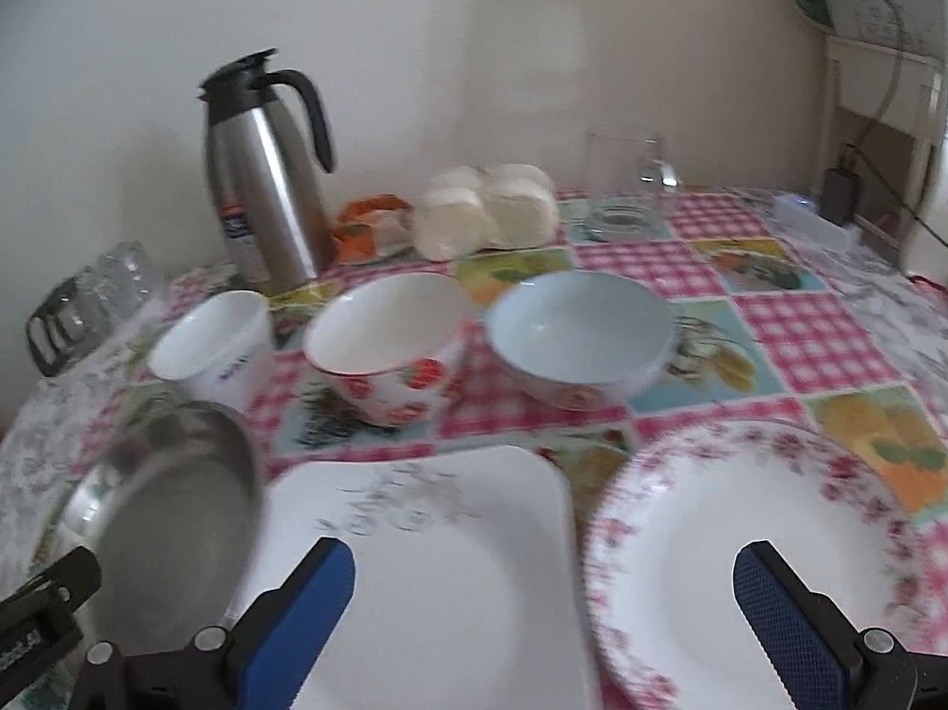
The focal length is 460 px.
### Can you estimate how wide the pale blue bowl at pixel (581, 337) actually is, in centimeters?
11.2 cm wide.

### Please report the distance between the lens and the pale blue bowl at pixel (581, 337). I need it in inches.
About 11.8 in from the camera.

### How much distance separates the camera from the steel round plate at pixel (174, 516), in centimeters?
Depth: 24.2 cm.

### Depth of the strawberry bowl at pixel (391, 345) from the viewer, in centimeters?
It's 33.2 cm away.

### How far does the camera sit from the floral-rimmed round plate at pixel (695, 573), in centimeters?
That's 20.6 cm.

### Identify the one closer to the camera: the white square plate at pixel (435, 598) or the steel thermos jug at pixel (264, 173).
The white square plate, it seems.

